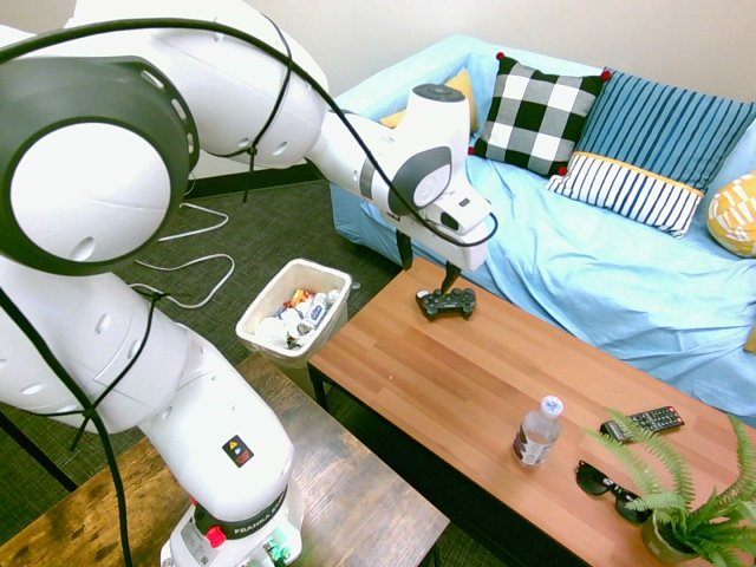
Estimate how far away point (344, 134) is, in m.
0.576
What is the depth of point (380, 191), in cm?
55.5
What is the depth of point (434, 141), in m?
0.556
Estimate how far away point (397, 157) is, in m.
0.537
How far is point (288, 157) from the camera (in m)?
0.372
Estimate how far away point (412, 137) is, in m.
0.546
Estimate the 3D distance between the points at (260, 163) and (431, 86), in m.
0.301
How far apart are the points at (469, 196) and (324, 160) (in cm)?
21.8
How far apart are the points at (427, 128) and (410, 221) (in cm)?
21.0
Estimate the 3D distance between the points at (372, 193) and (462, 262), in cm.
20.8
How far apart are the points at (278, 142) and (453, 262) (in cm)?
43.6
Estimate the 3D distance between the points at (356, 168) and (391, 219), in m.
0.219
